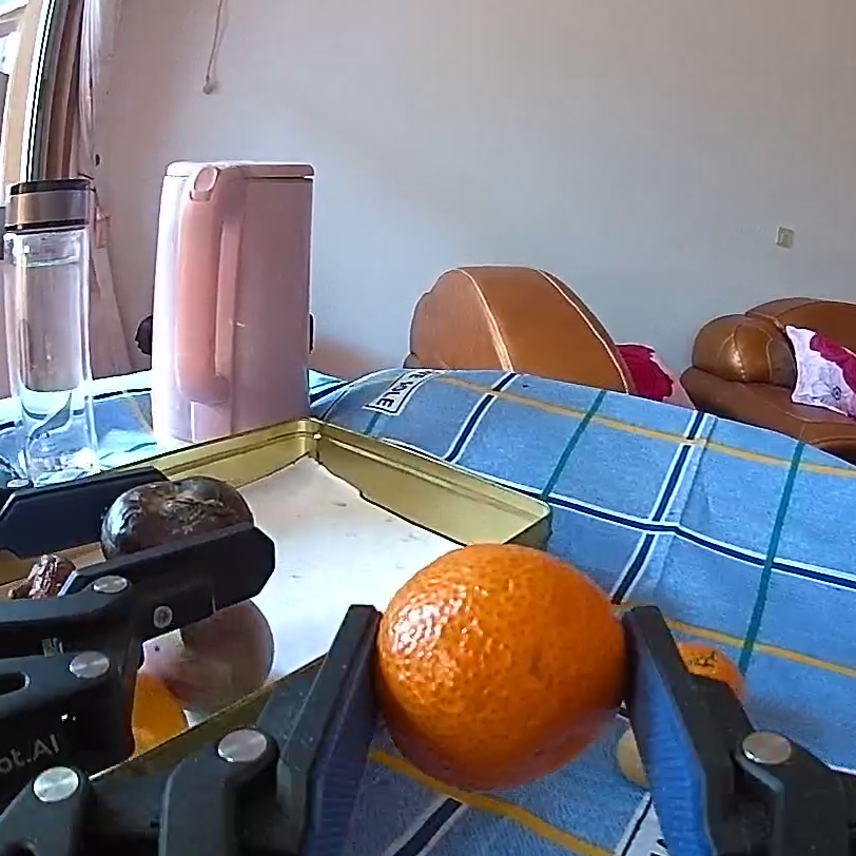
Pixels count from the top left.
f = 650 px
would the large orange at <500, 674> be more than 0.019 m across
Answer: Yes.
